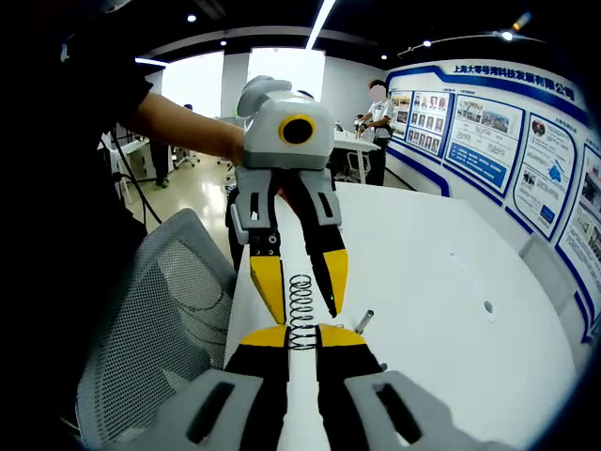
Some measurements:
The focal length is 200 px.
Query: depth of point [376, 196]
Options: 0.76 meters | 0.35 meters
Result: 0.76 meters
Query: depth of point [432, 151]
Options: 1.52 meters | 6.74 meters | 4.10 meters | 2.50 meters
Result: 2.50 meters
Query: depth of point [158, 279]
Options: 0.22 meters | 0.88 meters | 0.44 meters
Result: 0.22 meters
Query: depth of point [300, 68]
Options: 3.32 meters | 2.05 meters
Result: 3.32 meters
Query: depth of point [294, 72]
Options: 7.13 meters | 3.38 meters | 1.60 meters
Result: 3.38 meters
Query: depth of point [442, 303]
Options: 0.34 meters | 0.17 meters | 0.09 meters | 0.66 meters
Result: 0.34 meters
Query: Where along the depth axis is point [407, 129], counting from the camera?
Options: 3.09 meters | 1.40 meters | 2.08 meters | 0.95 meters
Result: 3.09 meters
